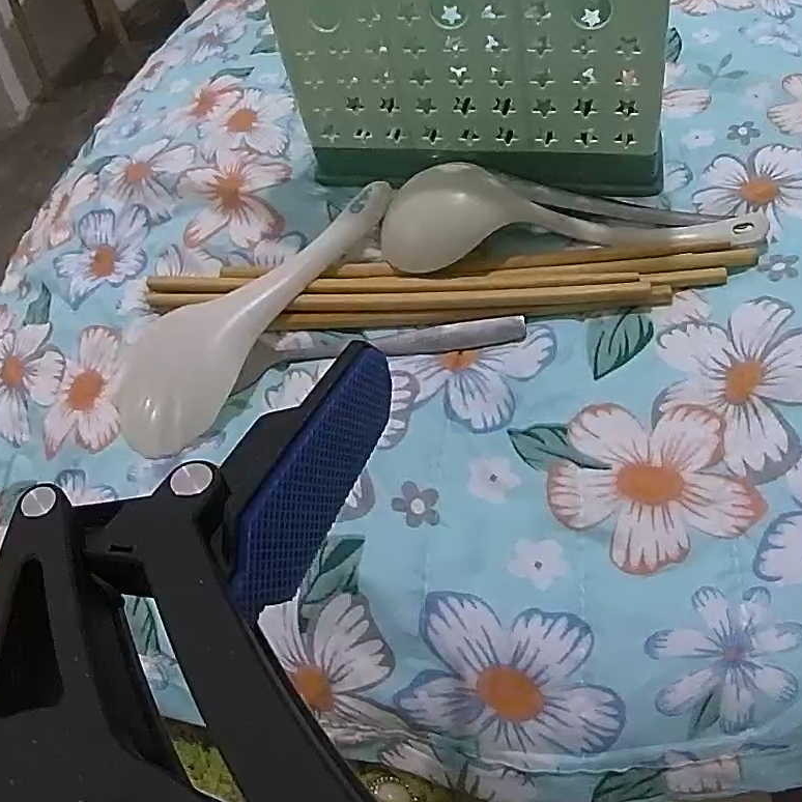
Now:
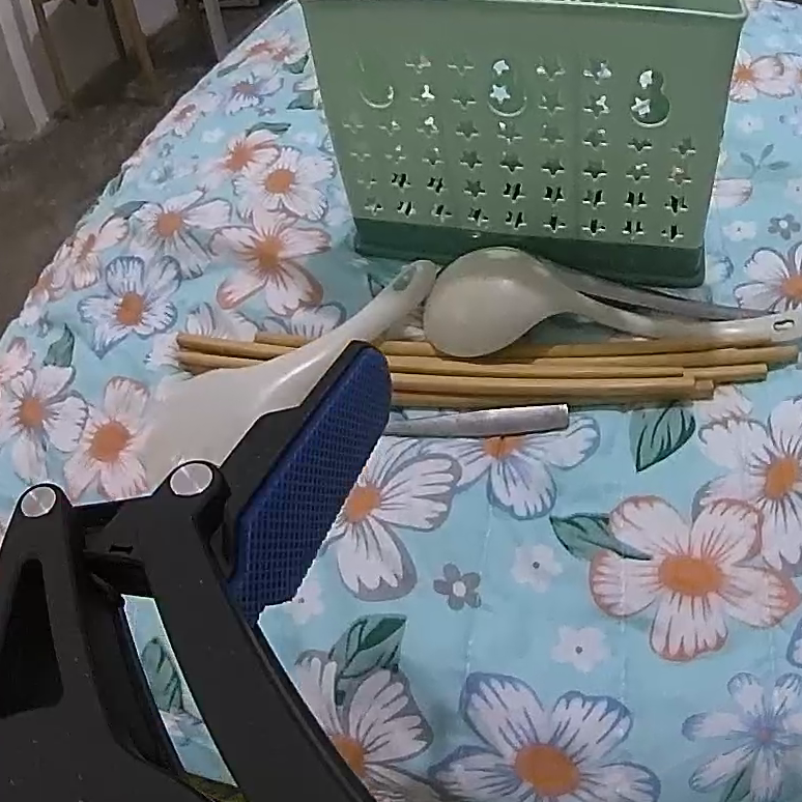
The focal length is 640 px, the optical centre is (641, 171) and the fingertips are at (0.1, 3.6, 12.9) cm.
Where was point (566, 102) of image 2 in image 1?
[508, 9]
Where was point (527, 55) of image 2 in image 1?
out of view
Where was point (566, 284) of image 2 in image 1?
[519, 194]
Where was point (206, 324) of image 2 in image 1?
[174, 265]
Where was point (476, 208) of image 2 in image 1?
[430, 127]
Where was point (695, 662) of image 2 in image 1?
[658, 575]
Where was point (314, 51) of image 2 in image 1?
out of view
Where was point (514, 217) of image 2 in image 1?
[468, 133]
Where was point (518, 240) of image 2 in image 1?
[472, 156]
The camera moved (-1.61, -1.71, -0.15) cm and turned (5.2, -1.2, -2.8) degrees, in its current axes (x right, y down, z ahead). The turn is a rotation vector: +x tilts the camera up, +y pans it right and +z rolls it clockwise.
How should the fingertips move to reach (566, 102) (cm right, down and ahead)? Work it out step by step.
Same point in image 1: (508, 9)
Lens distortion: too large to triangulate
Depth ≈ 26.2 cm
Right of the camera = (x − centre x) × depth / focal length = (566 − 641) × 26.2 / 640 = -3.1 cm
Down from the camera = (y − centre y) × depth / focal length = (102 − 171) × 26.2 / 640 = -2.8 cm
Offset = (right, down, depth) − fingertips = (-3.1, -2.8, 26.2) − (0.1, 3.6, 12.9) = (-3.2, -6.4, 13.3) cm
Between the fingers? no
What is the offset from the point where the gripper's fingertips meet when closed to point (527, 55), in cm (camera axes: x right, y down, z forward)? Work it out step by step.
Same point in image 1: out of view, so can't triangulate
Depth ≈ 25.0 cm
Right of the camera = (x − centre x) × depth / focal length = (527 − 641) × 25.0 / 640 = -4.5 cm
Down from the camera = (y − centre y) × depth / focal length = (55 − 171) × 25.0 / 640 = -4.5 cm
Offset = (right, down, depth) − fingertips = (-4.5, -4.5, 25.0) − (0.1, 3.6, 12.9) = (-4.6, -8.1, 12.1) cm
Between the fingers? no
